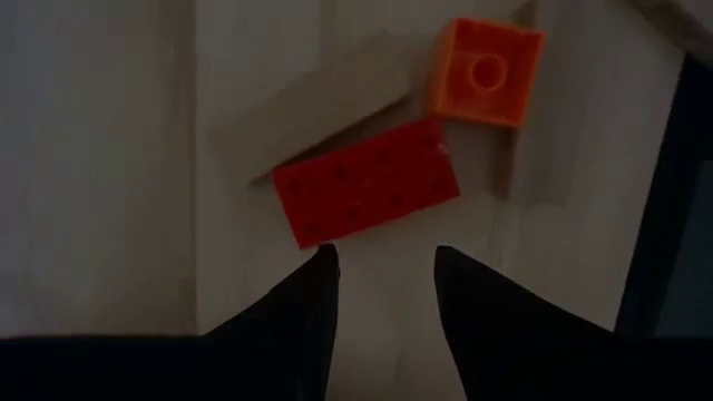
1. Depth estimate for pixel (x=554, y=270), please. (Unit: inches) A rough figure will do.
6 inches
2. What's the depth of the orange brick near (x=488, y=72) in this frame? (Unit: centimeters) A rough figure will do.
12 centimeters
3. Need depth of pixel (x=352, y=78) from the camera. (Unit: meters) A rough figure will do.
0.14 meters
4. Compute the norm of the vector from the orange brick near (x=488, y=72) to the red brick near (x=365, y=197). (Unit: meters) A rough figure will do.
0.06 meters
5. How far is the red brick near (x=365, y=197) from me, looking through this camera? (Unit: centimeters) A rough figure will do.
13 centimeters
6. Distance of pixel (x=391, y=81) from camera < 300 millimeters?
Yep
